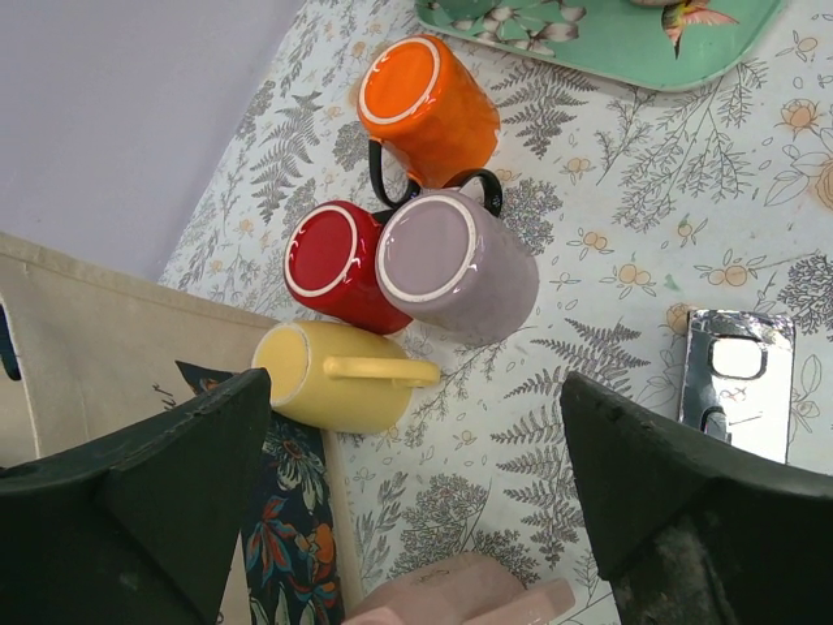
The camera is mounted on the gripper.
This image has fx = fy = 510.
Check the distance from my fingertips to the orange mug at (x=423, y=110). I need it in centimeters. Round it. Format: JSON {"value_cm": 26}
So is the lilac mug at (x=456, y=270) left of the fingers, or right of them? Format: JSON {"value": "right"}
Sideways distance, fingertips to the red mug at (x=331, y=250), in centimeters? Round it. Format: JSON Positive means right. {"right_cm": -6}
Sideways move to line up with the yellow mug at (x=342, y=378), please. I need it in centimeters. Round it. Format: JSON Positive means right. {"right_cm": -5}
